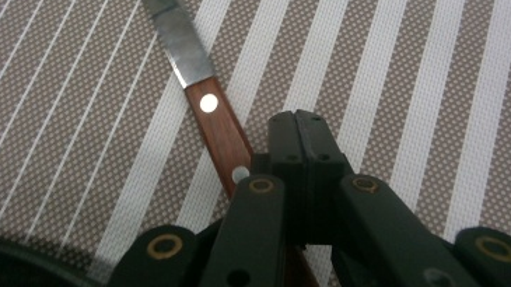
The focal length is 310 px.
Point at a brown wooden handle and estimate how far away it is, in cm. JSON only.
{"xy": [223, 136], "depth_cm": 10.3}
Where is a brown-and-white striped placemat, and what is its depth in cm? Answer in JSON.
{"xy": [353, 38], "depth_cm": 11.9}
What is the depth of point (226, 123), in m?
0.104
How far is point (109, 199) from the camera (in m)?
0.106
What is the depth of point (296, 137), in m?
0.082
